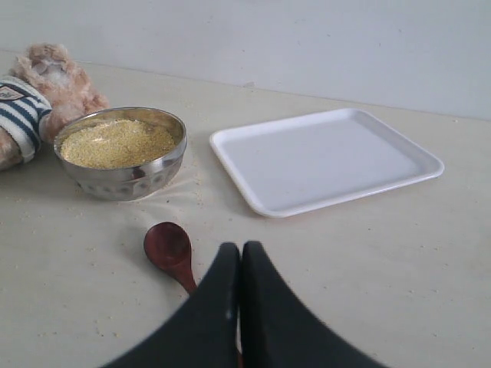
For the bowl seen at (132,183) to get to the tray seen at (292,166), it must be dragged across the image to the right.
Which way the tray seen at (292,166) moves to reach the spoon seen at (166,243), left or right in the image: left.
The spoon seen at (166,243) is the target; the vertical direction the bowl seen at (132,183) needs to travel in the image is down.
